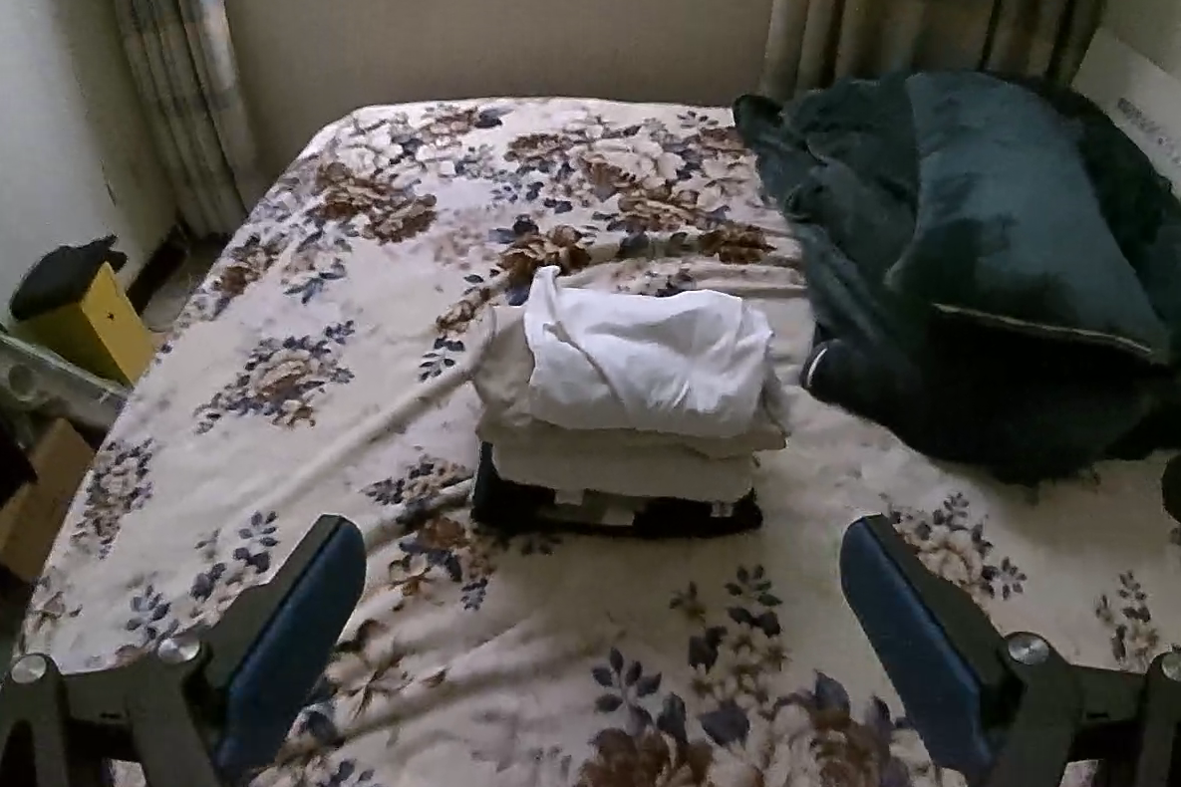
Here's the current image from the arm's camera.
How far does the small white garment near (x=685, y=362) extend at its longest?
approx. 9 inches
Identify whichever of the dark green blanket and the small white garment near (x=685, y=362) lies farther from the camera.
the dark green blanket
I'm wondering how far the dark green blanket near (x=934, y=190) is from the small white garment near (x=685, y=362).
approx. 21 inches
